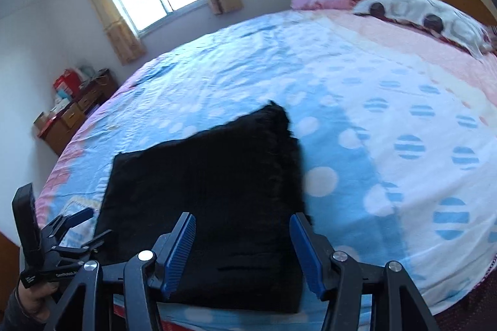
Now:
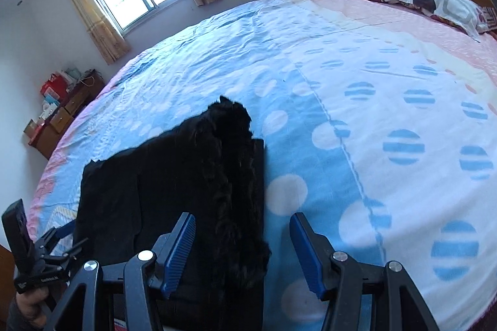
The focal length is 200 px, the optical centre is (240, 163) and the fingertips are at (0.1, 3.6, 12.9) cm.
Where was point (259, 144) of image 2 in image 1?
[295, 142]
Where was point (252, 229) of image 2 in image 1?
[297, 208]
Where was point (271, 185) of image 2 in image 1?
[307, 174]
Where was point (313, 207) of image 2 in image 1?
[343, 190]
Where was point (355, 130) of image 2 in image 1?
[373, 134]
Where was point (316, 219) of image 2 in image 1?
[346, 198]
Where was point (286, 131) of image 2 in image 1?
[319, 134]
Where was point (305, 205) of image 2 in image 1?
[337, 189]
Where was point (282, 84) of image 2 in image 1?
[310, 96]
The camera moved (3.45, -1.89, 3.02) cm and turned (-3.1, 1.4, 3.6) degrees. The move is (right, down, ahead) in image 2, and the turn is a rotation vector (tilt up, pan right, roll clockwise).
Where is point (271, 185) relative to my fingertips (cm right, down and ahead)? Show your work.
Same point in image 1: (307, 174)
Lens distortion: too large to triangulate
Estimated depth ≈ 14.2 cm
Right of the camera = (x − centre x) × depth / focal length = (271 − 240) × 14.2 / 200 = 2.2 cm
Down from the camera = (y − centre y) × depth / focal length = (185 − 163) × 14.2 / 200 = 1.6 cm
From the fingertips = (right, down, depth) − fingertips = (2.2, 1.6, 14.2) − (0.1, 3.6, 12.9) = (2.1, -2.0, 1.3) cm
Is that point where the fingertips would close? no
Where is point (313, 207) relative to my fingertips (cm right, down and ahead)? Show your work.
Same point in image 1: (343, 190)
Lens distortion: large, but it mostly cancels out here
Without the rotation = (343, 190) rotated by (3.1, -1.4, -3.6) degrees = (338, 173)
Shift in y = 173 − 207 = -34 px
Pixels from centre = 173 − 163 = 10 px
Depth = (focal length × move down − pixels from centre × move ahead) / shift = (200 × (-1.89) − 10 × 3.02) / (-34) = (-378 − 30.2) / (-34) = -408.2 / (-34) = 12.0 cm
Right of the camera ≈ 4.7 cm
Down from the camera ≈ 2.8 cm
From the fingertips = (right, down, depth) − fingertips = (4.7, 2.8, 12.0) − (0.1, 3.6, 12.9) = (4.6, -0.8, -0.9) cm
Is that point where the fingertips would close? maybe
